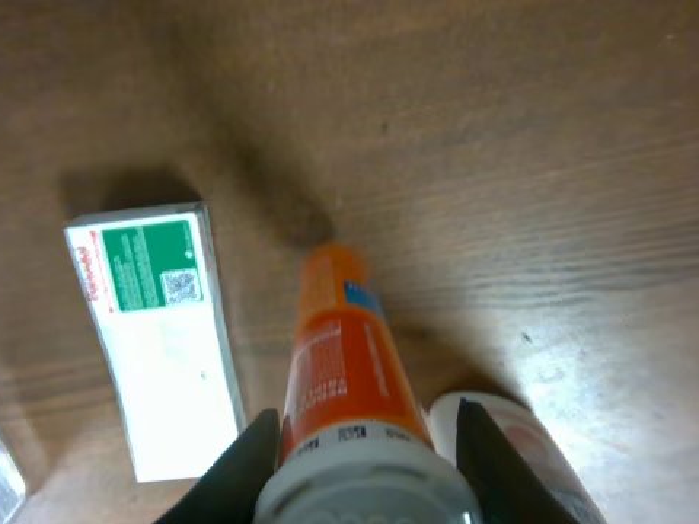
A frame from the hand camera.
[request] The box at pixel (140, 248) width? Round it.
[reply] 5 cm.
